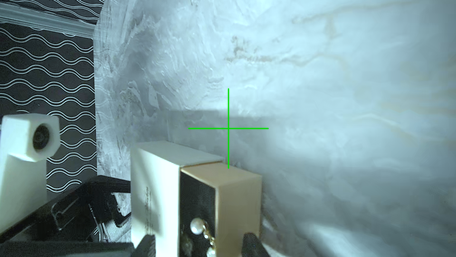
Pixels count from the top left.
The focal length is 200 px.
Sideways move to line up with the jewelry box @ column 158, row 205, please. left by 3.0 cm
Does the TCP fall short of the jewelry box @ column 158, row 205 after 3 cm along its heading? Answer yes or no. yes
